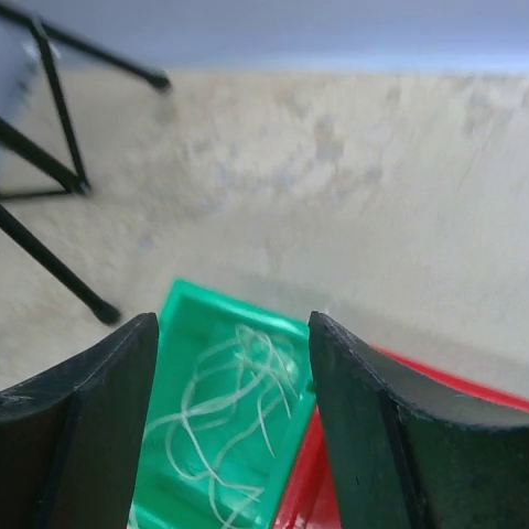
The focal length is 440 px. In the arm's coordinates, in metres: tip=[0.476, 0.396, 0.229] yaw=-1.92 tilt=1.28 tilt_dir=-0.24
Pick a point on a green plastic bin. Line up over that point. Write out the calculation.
Green plastic bin: pixel (200, 316)
Going straight down, the gripper lands at: (326, 390)
Offset right in the picture ≈ -0.084 m
Offset up in the picture ≈ 0.052 m
Picture right, in the arm's axes = (cos(yaw), sin(yaw)) = (cos(-1.92), sin(-1.92)) = (-0.342, -0.940)
Picture up, in the arm's axes = (-sin(yaw), cos(yaw)) = (0.940, -0.342)
Move = offset right × picture right + offset up × picture up = -0.084 × (-0.342, -0.940) + 0.052 × (0.940, -0.342) = (0.078, 0.061) m
New position = tip + move = (0.476, 0.396) + (0.078, 0.061) = (0.554, 0.457) m
Distance to move = √(0.078² + 0.061²) = 0.099 m
Lined up before the move (within 0.02 m)? 0.099 ≥ 0.02, so no
